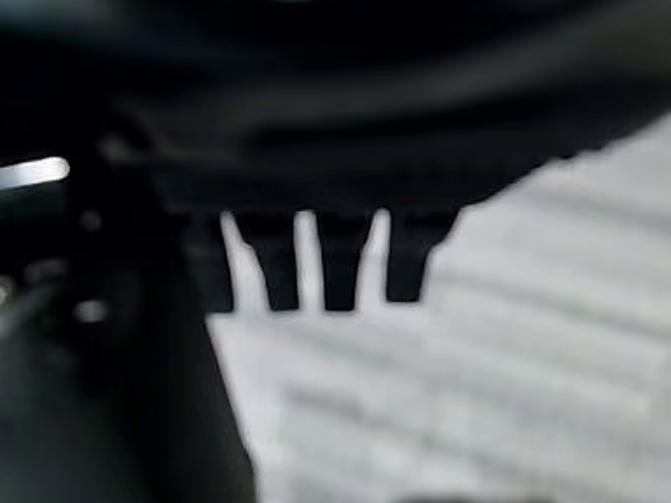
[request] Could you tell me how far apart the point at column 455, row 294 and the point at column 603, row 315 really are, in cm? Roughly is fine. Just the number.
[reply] 16
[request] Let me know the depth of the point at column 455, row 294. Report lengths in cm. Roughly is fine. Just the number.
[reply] 60
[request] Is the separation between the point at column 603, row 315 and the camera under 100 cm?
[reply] Yes.
